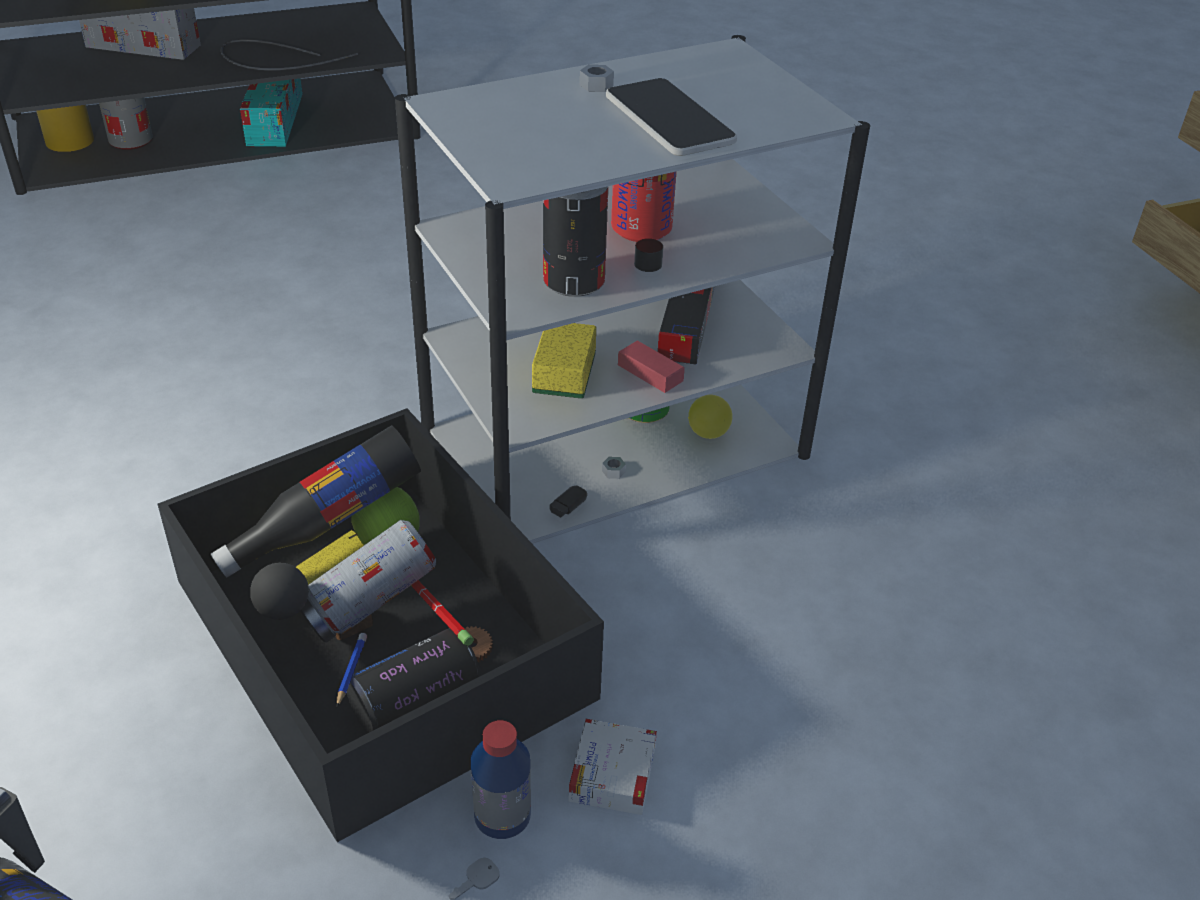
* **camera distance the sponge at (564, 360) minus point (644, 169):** 0.6 feet
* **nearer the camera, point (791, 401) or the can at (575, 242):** the can at (575, 242)
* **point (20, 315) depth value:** 5.9 feet
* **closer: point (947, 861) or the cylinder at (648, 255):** point (947, 861)
